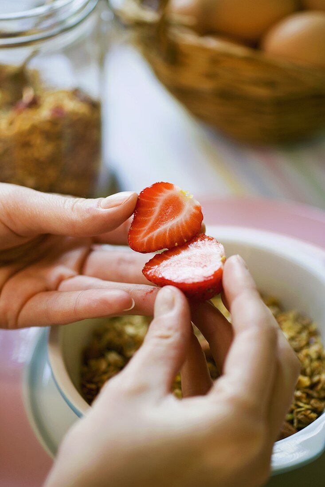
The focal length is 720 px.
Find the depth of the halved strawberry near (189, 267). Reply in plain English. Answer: Estimated at 295 mm.
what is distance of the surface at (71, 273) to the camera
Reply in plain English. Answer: The depth is 370 mm.
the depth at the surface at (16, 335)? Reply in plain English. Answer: That's 383 mm.
